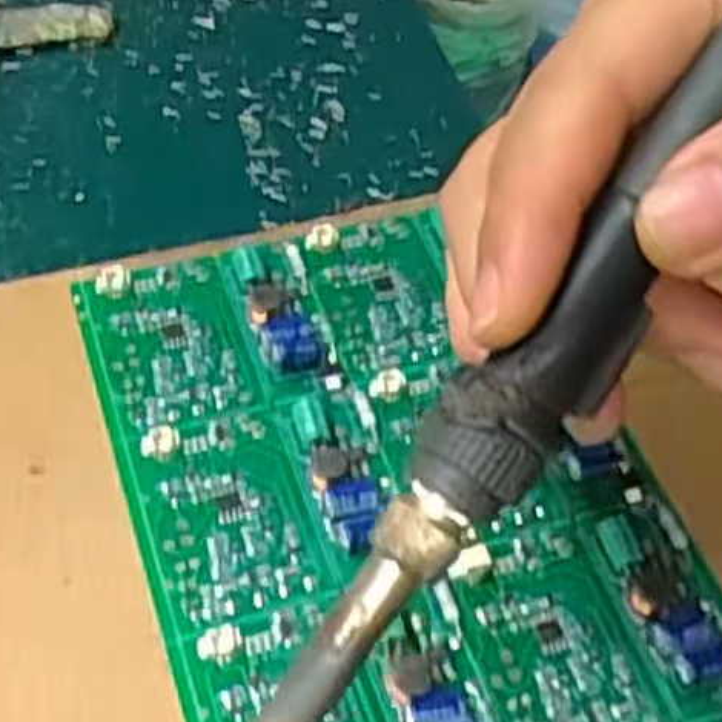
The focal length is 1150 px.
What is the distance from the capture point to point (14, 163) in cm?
33.3

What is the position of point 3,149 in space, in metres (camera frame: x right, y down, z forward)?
(-0.105, -0.062, 0.336)

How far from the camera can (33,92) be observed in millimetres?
353

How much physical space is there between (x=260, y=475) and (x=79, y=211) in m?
0.123

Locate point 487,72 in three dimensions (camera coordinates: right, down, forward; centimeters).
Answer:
(8.3, -18.8, 74.2)

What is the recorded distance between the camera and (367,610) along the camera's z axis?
0.561 ft

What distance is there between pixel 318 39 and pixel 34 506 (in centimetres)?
19.5

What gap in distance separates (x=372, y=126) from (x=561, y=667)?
0.607ft

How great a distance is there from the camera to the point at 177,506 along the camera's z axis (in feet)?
0.763

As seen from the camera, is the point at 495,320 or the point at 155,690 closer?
the point at 495,320

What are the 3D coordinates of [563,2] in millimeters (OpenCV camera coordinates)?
(181, -321, 1012)

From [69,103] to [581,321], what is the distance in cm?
22.7

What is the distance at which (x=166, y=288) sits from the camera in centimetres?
26.5

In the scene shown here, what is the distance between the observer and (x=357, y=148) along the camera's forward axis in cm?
34.2

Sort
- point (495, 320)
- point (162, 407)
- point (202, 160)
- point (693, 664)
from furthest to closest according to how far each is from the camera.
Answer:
1. point (202, 160)
2. point (162, 407)
3. point (693, 664)
4. point (495, 320)

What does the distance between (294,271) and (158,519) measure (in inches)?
2.76

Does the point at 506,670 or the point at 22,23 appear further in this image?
the point at 22,23

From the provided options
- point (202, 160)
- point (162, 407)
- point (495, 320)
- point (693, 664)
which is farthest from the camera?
point (202, 160)

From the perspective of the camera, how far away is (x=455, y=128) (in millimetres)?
349

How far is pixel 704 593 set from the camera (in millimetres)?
230

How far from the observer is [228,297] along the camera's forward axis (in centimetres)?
26.6

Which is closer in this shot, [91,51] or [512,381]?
[512,381]
